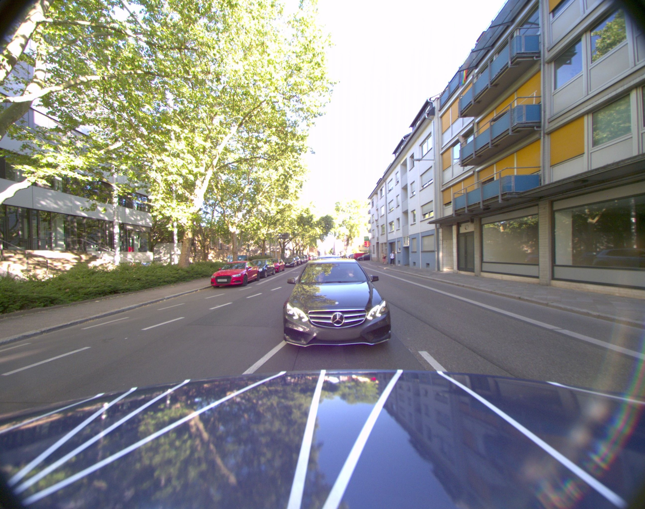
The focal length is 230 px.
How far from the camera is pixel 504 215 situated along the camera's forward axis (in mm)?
11137

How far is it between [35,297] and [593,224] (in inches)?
979

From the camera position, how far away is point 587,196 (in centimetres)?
755

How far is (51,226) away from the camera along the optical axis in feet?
58.7

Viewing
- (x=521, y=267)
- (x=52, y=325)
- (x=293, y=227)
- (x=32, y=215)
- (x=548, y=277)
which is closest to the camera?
(x=52, y=325)

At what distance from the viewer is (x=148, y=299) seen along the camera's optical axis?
9445 millimetres

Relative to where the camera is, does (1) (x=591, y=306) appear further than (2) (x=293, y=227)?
No

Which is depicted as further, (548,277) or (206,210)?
(206,210)

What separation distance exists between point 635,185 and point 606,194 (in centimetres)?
68

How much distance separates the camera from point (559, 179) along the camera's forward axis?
8488 mm

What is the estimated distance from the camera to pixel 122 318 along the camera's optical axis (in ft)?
23.3

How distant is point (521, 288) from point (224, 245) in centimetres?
5412

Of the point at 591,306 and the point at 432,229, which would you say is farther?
the point at 432,229

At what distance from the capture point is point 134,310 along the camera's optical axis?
7821mm

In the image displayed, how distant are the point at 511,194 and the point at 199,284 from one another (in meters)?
16.5

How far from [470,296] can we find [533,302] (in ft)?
6.44

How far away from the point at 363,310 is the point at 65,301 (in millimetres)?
10312

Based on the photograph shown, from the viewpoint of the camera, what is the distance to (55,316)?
6.92 metres

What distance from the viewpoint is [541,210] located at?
29.7 ft

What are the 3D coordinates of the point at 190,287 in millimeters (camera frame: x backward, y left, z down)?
(-12951, 7631, 1730)

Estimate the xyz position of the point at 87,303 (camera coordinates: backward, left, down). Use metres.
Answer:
(-8.21, 8.55, 1.69)

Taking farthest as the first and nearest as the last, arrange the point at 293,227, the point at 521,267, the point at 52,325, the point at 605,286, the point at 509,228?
1. the point at 293,227
2. the point at 509,228
3. the point at 521,267
4. the point at 605,286
5. the point at 52,325

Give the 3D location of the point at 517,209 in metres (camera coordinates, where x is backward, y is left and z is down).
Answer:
(-10.24, -8.78, -2.13)
